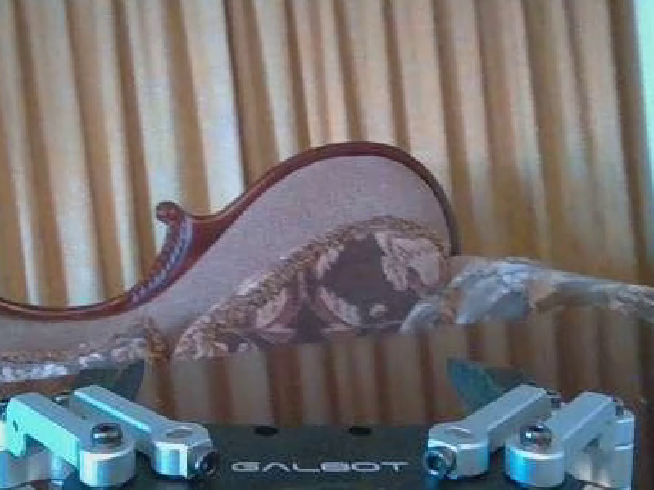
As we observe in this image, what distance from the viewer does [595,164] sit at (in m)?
2.557

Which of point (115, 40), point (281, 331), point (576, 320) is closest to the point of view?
point (576, 320)

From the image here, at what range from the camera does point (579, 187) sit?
8.402 ft

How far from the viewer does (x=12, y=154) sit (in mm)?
2160

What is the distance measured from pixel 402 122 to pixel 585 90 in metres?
0.732

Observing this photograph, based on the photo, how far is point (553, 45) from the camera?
251.1 centimetres

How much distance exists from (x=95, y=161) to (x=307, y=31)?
907mm

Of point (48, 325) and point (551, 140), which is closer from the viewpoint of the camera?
point (48, 325)

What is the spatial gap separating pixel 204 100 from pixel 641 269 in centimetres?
177.9

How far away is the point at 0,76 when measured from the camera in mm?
2137

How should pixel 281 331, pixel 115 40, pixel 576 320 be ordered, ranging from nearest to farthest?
pixel 576 320 < pixel 281 331 < pixel 115 40

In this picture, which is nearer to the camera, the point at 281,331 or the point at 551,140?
the point at 281,331

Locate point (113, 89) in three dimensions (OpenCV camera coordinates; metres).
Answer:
(-0.759, -0.556, 2.209)

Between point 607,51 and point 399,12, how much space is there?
818 mm

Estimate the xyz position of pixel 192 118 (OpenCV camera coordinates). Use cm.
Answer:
(-48.5, -45.7, 226.9)

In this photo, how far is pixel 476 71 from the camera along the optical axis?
2.461 m

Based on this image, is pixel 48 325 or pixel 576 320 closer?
pixel 576 320

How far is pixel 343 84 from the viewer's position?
94.02 inches

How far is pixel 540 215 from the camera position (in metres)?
2.496

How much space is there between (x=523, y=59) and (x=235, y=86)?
1093 mm

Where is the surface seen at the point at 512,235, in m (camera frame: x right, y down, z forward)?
(0.701, -0.040, 2.522)

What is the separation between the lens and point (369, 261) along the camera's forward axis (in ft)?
5.153

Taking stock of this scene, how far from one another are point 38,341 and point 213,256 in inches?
20.18
